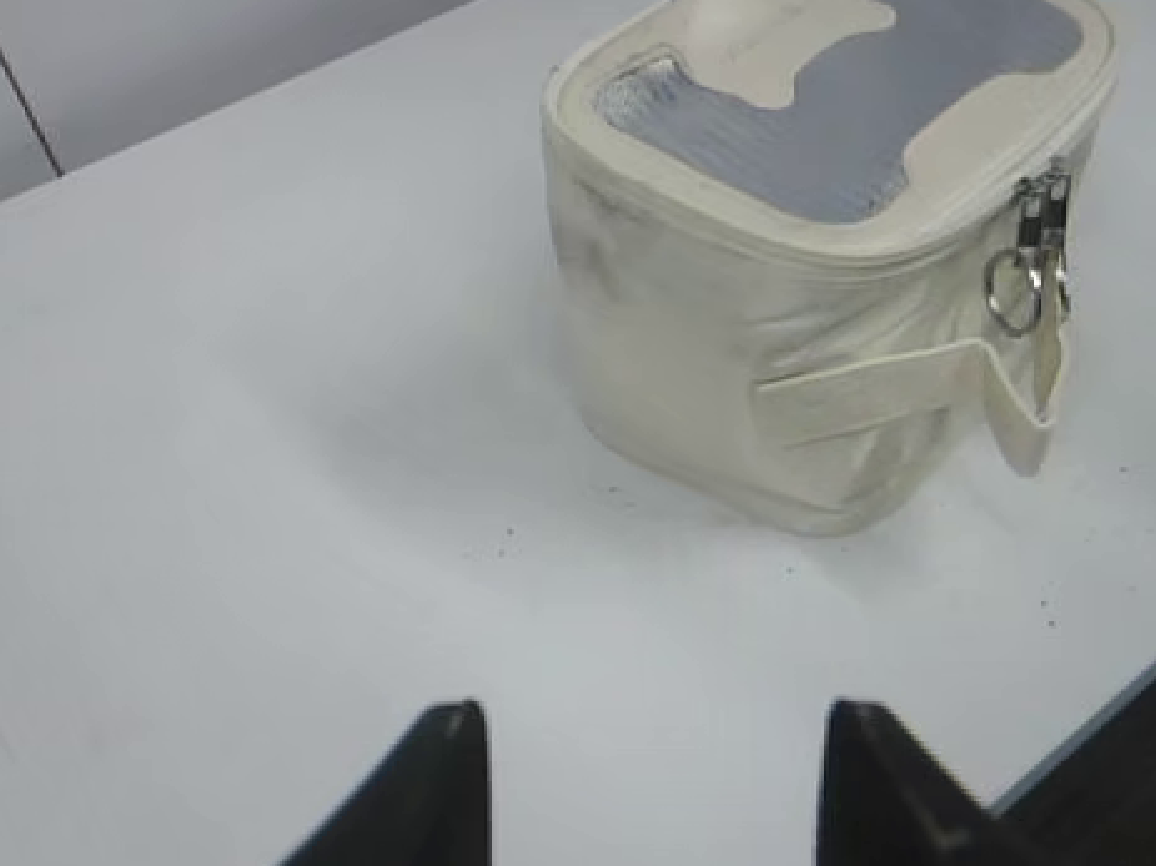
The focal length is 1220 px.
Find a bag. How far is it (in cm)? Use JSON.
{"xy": [750, 353], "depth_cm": 39.5}
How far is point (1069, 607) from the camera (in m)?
0.427
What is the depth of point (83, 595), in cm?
47.4
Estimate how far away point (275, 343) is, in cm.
56.6
